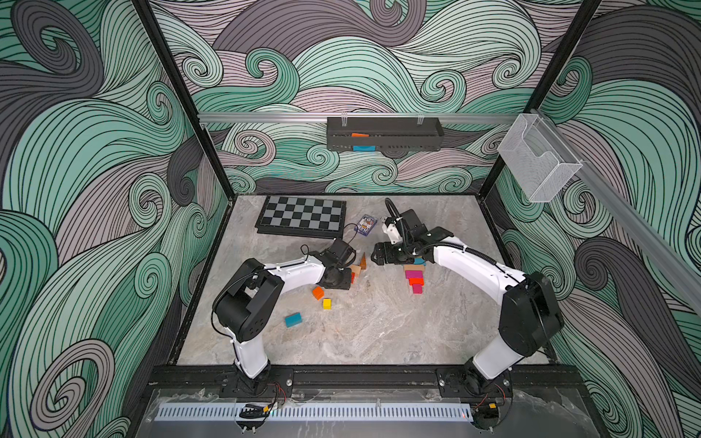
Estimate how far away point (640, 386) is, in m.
0.613
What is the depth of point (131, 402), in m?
0.699
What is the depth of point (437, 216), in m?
1.153
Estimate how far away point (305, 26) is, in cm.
77.7
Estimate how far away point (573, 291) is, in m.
0.795
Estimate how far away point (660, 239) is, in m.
0.565
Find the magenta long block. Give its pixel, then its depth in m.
(408, 274), 0.963 m
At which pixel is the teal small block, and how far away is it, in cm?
(295, 319), 86.8 cm
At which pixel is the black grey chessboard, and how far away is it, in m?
(281, 215), 1.102 m
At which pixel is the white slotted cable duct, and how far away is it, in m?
(435, 412), 0.713 m
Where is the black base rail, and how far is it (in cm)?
(221, 377), 76.2 cm
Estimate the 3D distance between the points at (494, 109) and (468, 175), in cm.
32.1
